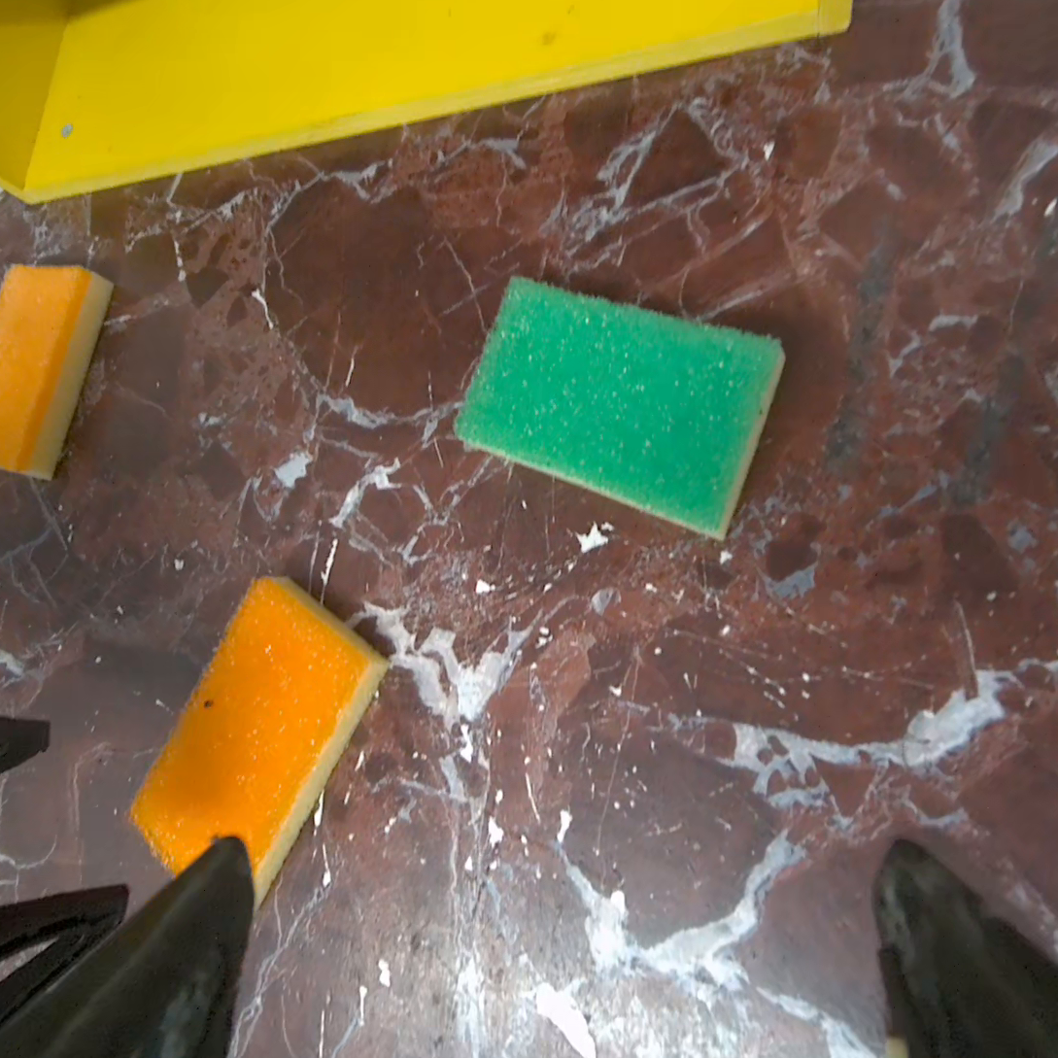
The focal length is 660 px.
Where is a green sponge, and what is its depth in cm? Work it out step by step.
Location: (622, 397)
Edges: (485, 349), (756, 442)
Size in pixels = sqrt((756 - 485)^2 + (442 - 349)^2) = 287 px
Physical size: about 11.5 cm
Distance from the camera = focal length * physical size / size in pixels = 660 * 11.5 / 287 = 26.4 cm
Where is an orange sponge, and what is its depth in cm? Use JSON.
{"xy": [291, 676], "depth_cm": 27.4}
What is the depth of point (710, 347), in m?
0.239
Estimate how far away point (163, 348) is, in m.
0.372
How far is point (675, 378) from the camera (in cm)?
24.2
